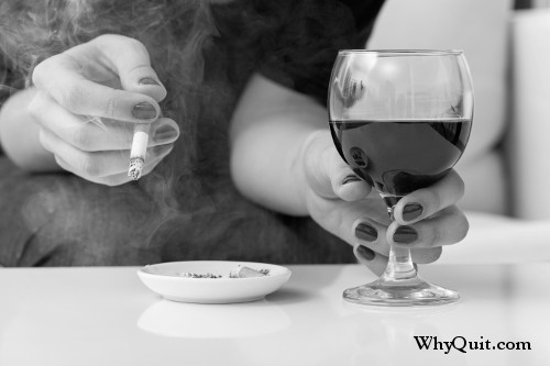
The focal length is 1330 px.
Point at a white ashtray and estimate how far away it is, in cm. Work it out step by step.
Position in the image: (211, 287)
Endpoints: (140, 278), (285, 281)
Size in pixels = √((285 − 140)² + (281 − 278)²) = 145 px
Physical size ≈ 9.0 cm
Depth = focal length × physical size ÷ size in pixels = 1330 × 9.0 ÷ 145 = 82.6 cm
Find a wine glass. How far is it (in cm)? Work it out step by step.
Position in the image: (400, 142)
Endpoints: (400, 50), (400, 305)
Size in pixels = 305 − 50 = 255 px
Physical size ≈ 15.6 cm
Depth = focal length × physical size ÷ size in pixels = 1330 × 15.6 ÷ 255 = 81.4 cm
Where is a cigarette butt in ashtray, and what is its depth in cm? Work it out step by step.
Position in the image: (244, 273)
Endpoints: (229, 273), (265, 274)
Size in pixels = √((265 − 229)² + (274 − 273)²) = 36 px
Physical size ≈ 2.4 cm
Depth = focal length × physical size ÷ size in pixels = 1330 × 2.4 ÷ 36 = 88.7 cm
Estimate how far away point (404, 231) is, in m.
0.848
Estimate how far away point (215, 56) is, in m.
1.209
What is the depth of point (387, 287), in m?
0.837
